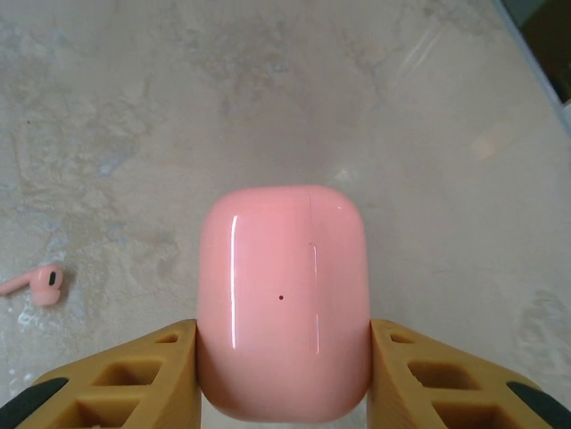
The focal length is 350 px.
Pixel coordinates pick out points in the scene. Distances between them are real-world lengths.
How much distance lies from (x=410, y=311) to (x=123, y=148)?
239 mm

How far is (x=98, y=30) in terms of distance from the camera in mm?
290

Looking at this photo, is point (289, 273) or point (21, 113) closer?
point (289, 273)

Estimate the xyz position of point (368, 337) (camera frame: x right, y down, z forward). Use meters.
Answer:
(0.021, 0.031, 0.086)

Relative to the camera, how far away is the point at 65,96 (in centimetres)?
25.5

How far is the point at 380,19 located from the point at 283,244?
41.8 cm

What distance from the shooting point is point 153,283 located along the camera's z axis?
0.22 meters

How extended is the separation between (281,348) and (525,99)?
0.48 meters

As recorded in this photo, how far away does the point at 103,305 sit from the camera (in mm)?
204

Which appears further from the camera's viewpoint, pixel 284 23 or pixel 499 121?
pixel 499 121

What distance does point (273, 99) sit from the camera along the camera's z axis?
1.016 feet

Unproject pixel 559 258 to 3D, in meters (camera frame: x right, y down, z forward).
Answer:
(0.256, 0.043, 0.323)

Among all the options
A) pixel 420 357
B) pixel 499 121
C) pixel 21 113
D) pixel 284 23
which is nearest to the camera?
pixel 420 357

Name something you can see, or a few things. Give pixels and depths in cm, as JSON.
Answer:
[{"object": "pink charging case", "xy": [282, 299], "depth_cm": 8.3}]

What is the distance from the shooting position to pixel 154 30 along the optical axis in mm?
307

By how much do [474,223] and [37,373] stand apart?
1.095 ft

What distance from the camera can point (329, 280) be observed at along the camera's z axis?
0.08m

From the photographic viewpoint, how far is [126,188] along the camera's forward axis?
9.38 inches
